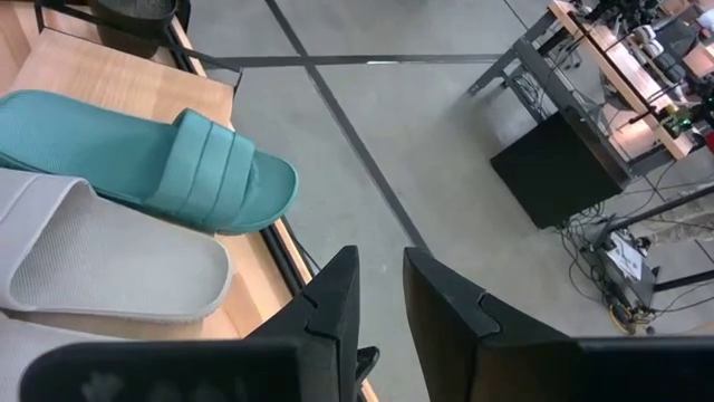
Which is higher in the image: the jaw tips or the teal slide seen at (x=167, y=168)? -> In the image, the teal slide seen at (x=167, y=168) appears higher than the jaw tips.
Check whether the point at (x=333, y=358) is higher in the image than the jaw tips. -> No.
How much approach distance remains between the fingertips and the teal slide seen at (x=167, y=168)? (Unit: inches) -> 7.9 inches.
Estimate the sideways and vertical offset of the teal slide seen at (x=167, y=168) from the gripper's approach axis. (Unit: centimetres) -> Move the gripper 16.9 centimetres left and 2.8 centimetres down.
